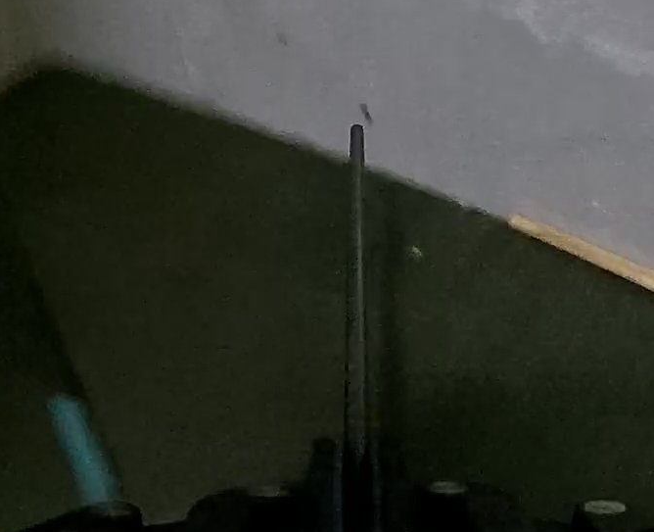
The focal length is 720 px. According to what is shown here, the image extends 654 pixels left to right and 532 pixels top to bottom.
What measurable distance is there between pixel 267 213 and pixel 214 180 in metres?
0.031

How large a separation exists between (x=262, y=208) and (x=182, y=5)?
0.297 ft

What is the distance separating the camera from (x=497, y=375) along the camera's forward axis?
8.26 inches

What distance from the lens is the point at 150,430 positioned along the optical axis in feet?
0.720

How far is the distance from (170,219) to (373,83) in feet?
0.302

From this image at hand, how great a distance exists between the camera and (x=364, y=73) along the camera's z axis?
24.4 cm

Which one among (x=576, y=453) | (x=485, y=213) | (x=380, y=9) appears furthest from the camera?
(x=485, y=213)

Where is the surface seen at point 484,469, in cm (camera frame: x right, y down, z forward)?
(4.3, 5.7, 19.4)

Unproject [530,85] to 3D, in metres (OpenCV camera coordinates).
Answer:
(0.059, -0.053, 0.203)

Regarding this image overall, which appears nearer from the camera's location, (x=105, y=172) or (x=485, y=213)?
(x=485, y=213)

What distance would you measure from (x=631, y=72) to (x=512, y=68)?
0.038 meters

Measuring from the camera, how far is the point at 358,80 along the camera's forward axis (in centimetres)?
24.8

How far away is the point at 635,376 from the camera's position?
0.658 ft

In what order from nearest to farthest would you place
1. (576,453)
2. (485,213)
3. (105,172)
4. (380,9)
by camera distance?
(576,453), (380,9), (485,213), (105,172)

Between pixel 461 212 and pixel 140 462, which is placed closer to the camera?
pixel 140 462

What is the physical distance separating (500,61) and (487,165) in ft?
0.143

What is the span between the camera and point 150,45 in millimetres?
311

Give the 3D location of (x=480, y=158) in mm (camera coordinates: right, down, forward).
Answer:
(51, -36, 238)

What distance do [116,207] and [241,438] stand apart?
119mm

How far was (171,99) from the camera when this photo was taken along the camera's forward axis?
0.323m

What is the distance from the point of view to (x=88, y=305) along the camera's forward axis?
0.255 metres

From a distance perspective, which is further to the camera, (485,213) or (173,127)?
(173,127)

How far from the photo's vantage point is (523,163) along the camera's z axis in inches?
8.96
